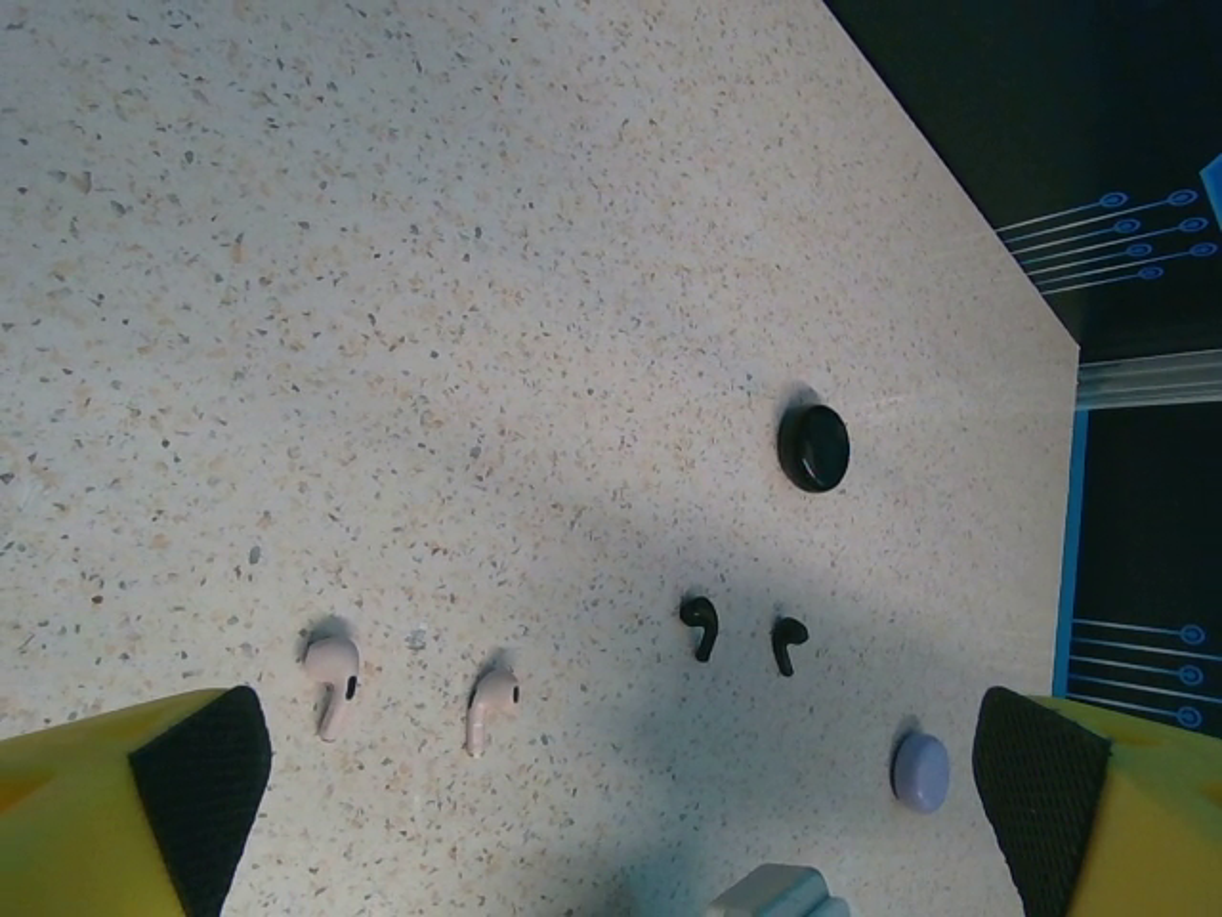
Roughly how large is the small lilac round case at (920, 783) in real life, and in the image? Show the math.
Actual size ≈ 4.9 cm
Endpoints: (920, 732), (920, 812)
Apparent size = 812 - 732 = 80 px
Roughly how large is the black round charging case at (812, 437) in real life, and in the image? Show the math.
Actual size ≈ 4.7 cm
Endpoints: (812, 405), (812, 491)
Apparent size = 491 - 405 = 86 px
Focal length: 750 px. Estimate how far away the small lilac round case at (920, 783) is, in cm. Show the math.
Distance = focal length * actual size / apparent size = 750 * 4.9 / 80 = 45.9 cm
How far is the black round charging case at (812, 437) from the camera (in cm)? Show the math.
Distance = focal length * actual size / apparent size = 750 * 4.7 / 86 = 41.0 cm
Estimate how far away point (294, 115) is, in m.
0.24
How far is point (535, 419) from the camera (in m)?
0.30
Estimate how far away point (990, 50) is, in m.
0.47
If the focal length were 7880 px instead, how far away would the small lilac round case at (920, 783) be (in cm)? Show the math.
Distance = focal length * actual size / apparent size = 7880 * 4.9 / 80 = 482.6 cm
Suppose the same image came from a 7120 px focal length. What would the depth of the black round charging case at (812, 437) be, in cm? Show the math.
Distance = focal length * actual size / apparent size = 7120 * 4.7 / 86 = 389.1 cm
